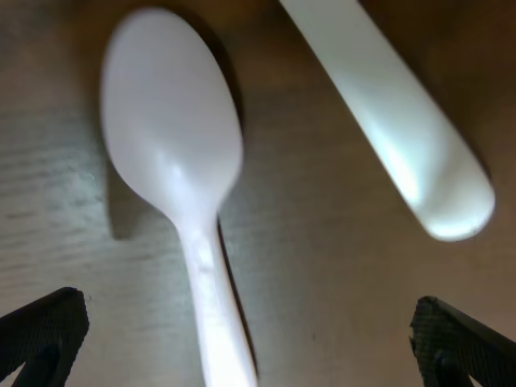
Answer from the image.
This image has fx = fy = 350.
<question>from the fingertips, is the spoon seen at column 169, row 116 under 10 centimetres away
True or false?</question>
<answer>true</answer>
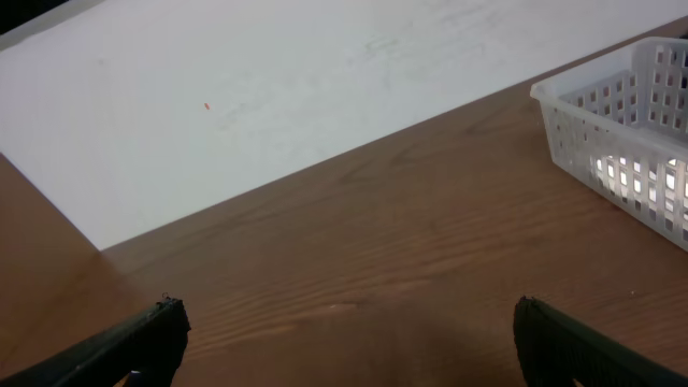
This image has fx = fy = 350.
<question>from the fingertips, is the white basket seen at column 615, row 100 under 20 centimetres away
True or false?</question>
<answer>false</answer>
